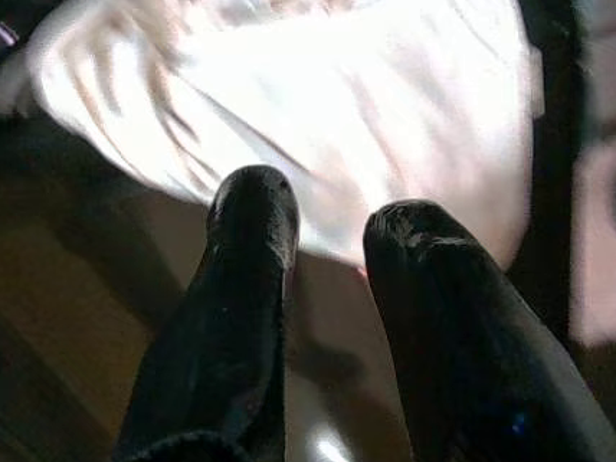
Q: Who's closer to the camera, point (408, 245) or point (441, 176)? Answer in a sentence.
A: It looks like point (408, 245) is nearer.
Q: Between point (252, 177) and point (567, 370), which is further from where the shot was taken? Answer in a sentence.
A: Point (252, 177) sits farther back.
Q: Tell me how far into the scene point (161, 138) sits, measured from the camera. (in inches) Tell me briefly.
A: Somewhere near 12 in.
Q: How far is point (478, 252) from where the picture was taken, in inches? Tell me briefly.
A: Looks like 3 in.
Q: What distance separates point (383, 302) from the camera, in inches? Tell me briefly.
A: About 4 in from the camera.
